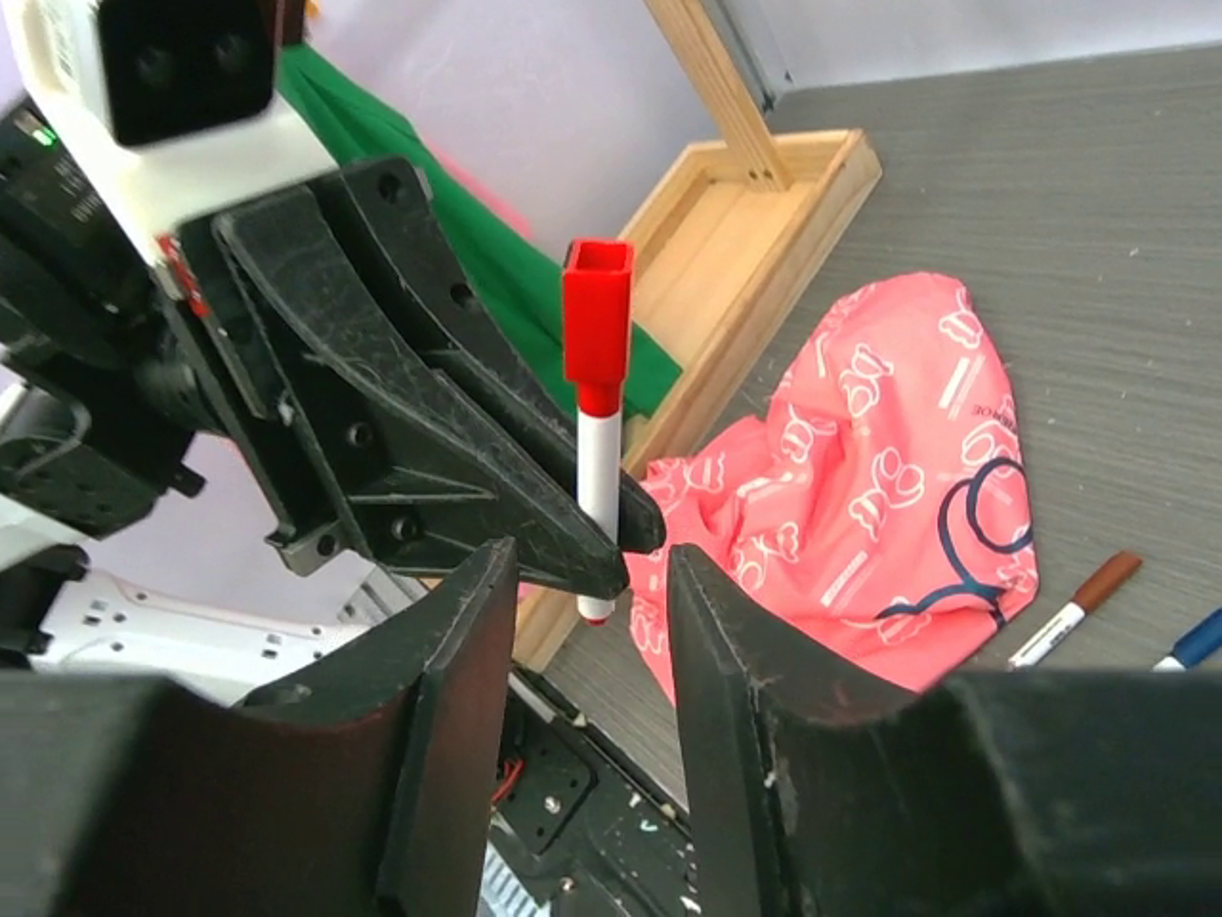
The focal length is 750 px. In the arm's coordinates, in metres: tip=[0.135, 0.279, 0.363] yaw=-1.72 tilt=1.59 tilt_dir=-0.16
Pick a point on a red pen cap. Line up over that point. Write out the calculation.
Red pen cap: pixel (596, 295)
Going straight down, the gripper lands at: (992, 892)
Error right in the image ≈ 0.028 m, after correcting for the viewing angle (in raw pixels, the point is left of the landing spot)
Error up in the image ≈ 0.022 m
Image right, in the arm's axes = (cos(yaw), sin(yaw)) = (cos(-1.72), sin(-1.72)) = (-0.149, -0.989)
Image up, in the arm's axes = (-sin(yaw), cos(yaw)) = (0.989, -0.149)
Move = error right × image right + error up × image up = 0.028 × (-0.149, -0.989) + 0.022 × (0.989, -0.149) = (0.018, -0.031) m
New position = tip + move = (0.135, 0.279) + (0.018, -0.031) = (0.153, 0.248) m
Length of the move = √(0.018² + (-0.031)²) = 0.036 m
Lined up before the move (within 0.02 m)? 0.036 ≥ 0.02, so no
